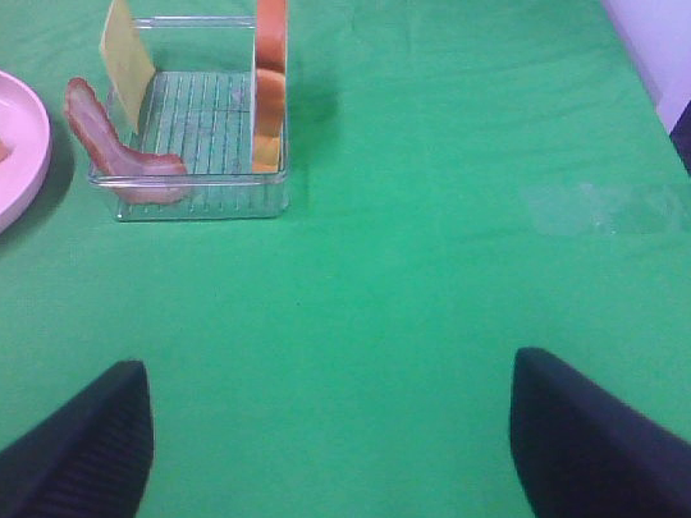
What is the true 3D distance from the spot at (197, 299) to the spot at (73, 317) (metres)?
0.08
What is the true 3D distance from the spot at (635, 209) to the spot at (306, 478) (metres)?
0.31
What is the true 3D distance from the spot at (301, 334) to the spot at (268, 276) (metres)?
0.05
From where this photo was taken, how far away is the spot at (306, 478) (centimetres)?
35
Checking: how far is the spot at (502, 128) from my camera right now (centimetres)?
53
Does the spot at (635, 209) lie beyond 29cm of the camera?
yes
